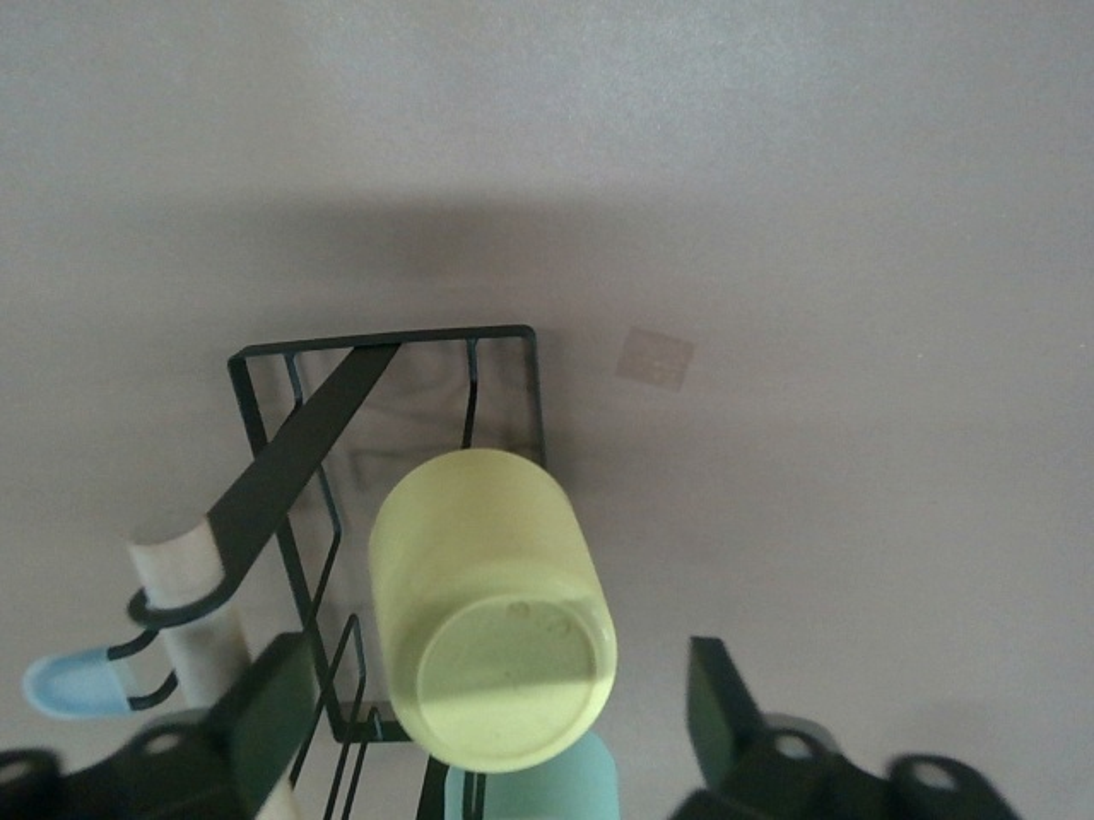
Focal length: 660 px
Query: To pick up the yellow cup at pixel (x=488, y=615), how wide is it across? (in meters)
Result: about 0.058 meters
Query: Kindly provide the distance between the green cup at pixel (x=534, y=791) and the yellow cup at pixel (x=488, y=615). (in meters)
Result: about 0.129 meters
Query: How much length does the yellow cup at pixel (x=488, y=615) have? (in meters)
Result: about 0.096 meters
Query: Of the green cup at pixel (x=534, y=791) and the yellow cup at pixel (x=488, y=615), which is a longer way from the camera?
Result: the green cup
